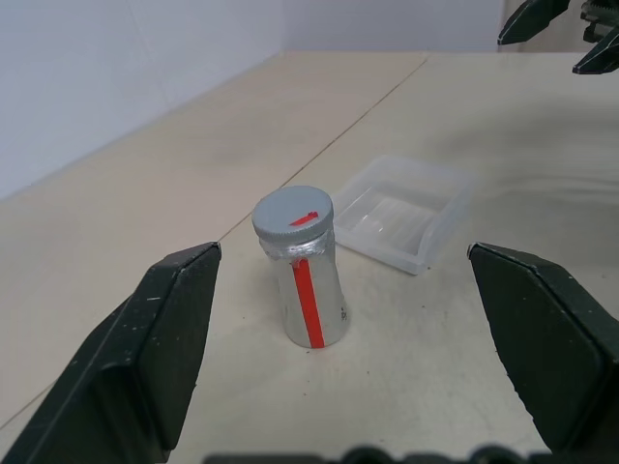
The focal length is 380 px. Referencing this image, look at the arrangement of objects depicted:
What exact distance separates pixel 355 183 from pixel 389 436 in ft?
0.85

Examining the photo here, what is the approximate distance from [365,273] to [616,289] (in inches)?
7.25

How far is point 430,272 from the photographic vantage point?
1.041 feet

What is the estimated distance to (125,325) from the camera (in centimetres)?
6.4

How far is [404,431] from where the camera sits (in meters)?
0.23

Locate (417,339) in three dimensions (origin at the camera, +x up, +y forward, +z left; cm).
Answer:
(-7.6, 27.2, -7.7)

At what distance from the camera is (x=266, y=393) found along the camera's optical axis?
0.846 ft

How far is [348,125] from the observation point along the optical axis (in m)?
0.55

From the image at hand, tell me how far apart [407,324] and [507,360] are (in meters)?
0.20

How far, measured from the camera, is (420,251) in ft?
1.06

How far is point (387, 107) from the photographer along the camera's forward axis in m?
0.58

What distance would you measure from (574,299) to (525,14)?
299 mm

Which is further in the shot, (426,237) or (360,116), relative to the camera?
(360,116)

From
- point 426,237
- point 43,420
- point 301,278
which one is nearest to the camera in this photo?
point 43,420

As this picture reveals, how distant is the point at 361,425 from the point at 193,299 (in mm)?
192

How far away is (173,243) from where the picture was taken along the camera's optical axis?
1.320 feet

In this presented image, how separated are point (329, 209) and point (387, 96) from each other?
46.1 centimetres

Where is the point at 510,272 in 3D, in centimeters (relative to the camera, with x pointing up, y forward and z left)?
(-0.9, 8.4, -4.4)

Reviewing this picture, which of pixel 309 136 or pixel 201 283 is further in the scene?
pixel 309 136

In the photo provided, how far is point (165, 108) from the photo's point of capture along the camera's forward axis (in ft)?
2.47

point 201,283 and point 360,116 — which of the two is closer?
point 201,283

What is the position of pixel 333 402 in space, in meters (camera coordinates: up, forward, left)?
(-0.110, 0.247, -0.015)

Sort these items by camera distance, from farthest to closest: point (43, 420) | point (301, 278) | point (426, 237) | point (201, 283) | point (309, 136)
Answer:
point (309, 136)
point (426, 237)
point (301, 278)
point (201, 283)
point (43, 420)
